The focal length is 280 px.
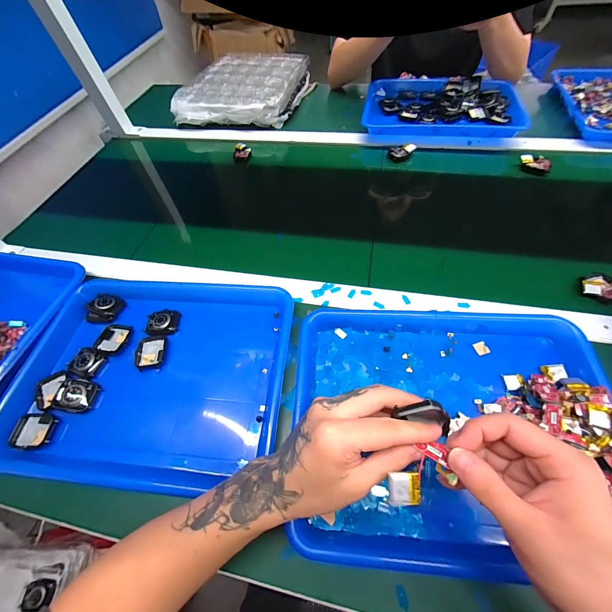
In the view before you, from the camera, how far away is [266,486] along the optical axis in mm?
213

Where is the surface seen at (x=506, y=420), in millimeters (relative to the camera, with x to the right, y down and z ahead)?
(138, 79, 191)

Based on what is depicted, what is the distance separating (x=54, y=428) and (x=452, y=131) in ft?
2.71

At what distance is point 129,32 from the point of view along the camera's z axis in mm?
1261

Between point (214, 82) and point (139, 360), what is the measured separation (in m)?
0.71

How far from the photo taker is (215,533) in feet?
0.68

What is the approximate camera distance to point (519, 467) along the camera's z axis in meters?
0.20

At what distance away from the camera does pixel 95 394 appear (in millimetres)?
345

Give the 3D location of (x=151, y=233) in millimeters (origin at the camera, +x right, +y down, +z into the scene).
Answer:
(-506, -238, 906)

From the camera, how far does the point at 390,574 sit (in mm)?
250

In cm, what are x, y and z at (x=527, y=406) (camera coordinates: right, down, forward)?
(23.9, 10.9, 30.0)

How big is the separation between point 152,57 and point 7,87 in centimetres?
79.4

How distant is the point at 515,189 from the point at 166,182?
5.064 ft

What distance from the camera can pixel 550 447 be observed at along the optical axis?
0.18 m

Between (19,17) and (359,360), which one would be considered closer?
(359,360)

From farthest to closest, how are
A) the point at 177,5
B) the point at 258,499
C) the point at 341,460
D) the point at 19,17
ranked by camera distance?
1. the point at 177,5
2. the point at 19,17
3. the point at 258,499
4. the point at 341,460

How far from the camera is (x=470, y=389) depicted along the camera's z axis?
1.060 ft

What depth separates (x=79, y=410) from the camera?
0.33 metres

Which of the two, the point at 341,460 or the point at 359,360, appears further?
the point at 359,360

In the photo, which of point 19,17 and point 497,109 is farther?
point 19,17

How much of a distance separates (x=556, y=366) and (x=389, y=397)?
25.3 cm

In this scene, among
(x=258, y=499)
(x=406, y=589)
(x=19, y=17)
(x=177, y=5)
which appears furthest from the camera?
(x=177, y=5)

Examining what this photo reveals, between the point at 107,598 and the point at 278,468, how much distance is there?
16.0 centimetres
